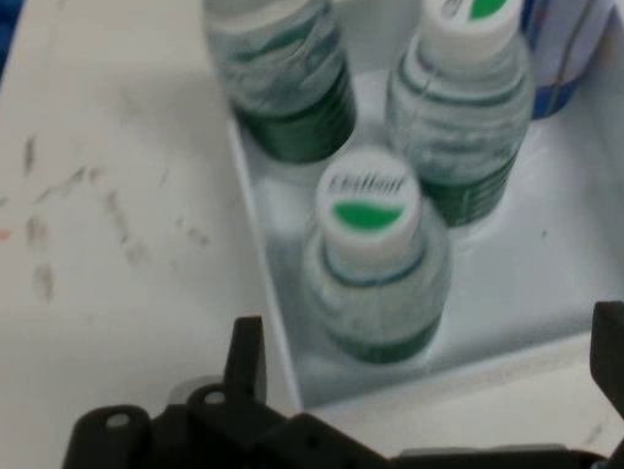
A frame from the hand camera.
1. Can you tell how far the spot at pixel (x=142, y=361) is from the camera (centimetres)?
41.5 centimetres.
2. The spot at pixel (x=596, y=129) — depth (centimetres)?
42.0 centimetres.
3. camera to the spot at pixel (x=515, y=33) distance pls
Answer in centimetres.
25.5 centimetres.
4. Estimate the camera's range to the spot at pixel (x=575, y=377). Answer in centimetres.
38.4 centimetres.
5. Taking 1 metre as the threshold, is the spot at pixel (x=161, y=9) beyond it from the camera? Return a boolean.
False
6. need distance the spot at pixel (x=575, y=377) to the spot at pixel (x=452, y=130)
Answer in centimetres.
17.1 centimetres.
